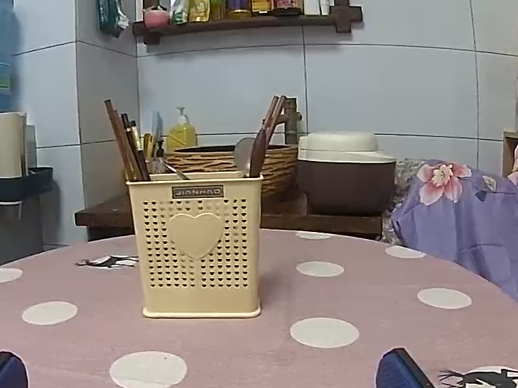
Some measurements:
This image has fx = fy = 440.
<question>Before the grasp: does the cream utensil holder fit within a 65mm grip aperture?</question>
<answer>nope</answer>
